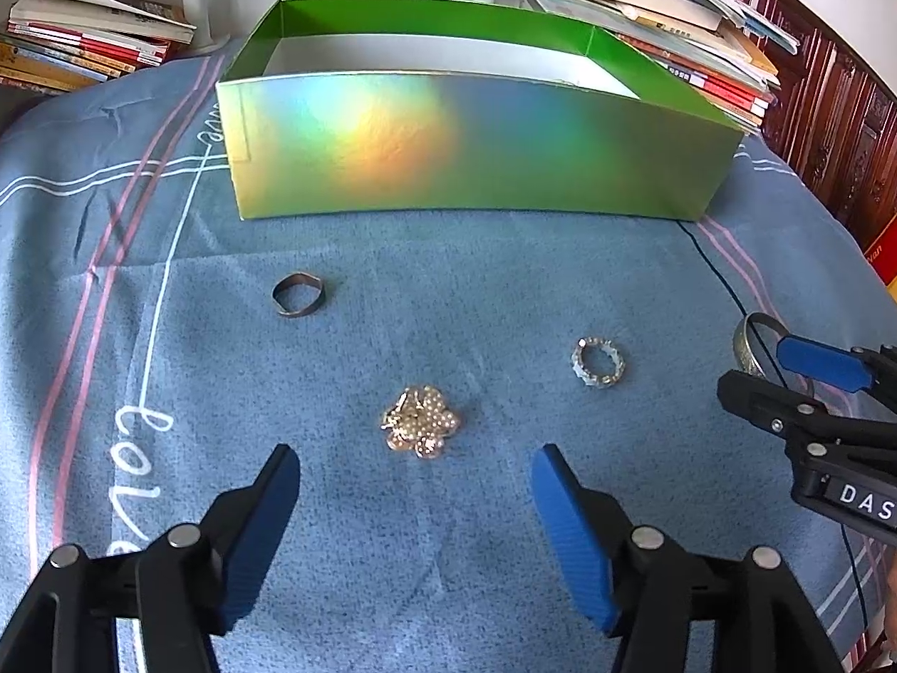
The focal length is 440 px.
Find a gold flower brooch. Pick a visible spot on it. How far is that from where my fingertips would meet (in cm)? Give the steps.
Where the fingertips would meet: at (412, 451), depth ≈ 13.1 cm
Gold flower brooch: at (420, 428), depth ≈ 12.8 cm
Forward = object depth − fingertip depth = 12.8 − 13.1 = -0.3 cm
Right of the fingertips ≈ 0.2 cm
Down from the fingertips ≈ -0.8 cm
Total distance = √(forward² + right² + down²) = √((-0.3)² + 0.2² + (-0.8)²) = 0.9 cm
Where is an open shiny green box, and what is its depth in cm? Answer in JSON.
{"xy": [472, 148], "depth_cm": 18.1}
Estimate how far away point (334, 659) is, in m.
0.095
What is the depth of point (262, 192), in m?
0.184
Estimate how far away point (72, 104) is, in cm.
29.5
